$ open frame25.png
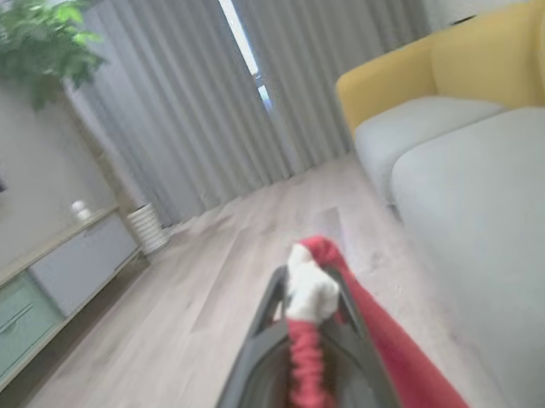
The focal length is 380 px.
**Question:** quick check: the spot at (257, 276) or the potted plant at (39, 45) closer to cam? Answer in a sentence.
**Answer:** It's the spot at (257, 276).

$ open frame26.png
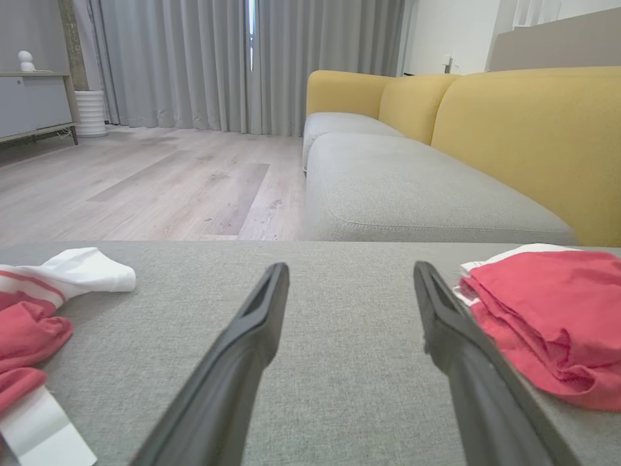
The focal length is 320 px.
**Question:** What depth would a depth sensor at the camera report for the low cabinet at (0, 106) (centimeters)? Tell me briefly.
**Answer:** 188 cm, roughly.

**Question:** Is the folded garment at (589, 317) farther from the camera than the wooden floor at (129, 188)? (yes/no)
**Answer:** no

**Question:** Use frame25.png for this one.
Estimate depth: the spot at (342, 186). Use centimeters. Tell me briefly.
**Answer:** 259 cm.

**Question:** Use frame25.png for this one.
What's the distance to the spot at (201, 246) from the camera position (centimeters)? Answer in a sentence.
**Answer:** The camera is 271 cm from the spot at (201, 246).

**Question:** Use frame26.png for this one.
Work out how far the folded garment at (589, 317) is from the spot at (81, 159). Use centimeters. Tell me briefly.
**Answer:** Roughly 263 cm in a straight line.

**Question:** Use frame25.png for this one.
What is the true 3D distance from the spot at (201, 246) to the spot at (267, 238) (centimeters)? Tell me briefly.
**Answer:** 65 cm

